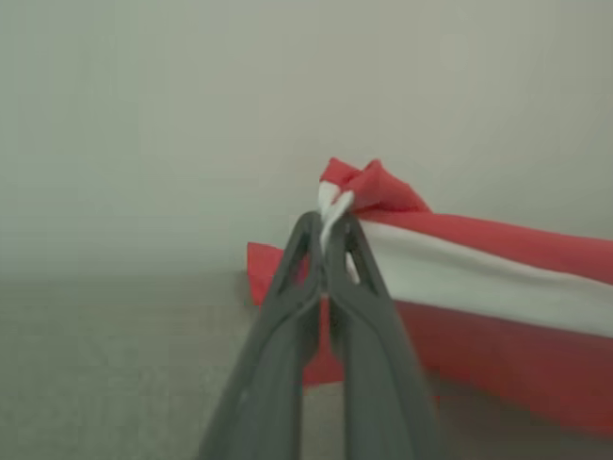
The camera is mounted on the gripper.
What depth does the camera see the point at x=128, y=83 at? I'd say 0.419 m.
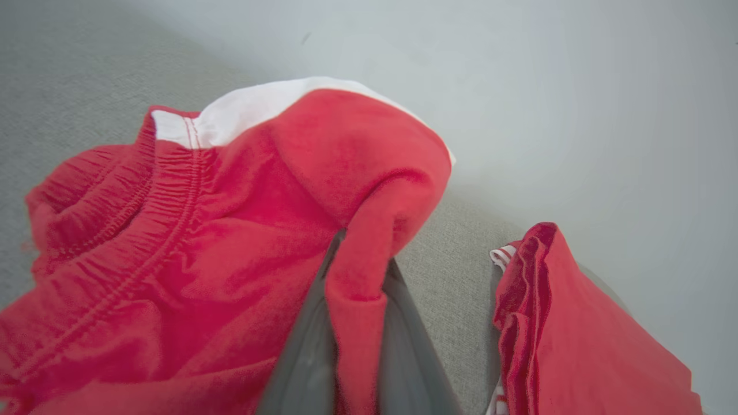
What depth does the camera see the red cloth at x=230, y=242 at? I'd say 0.156 m.
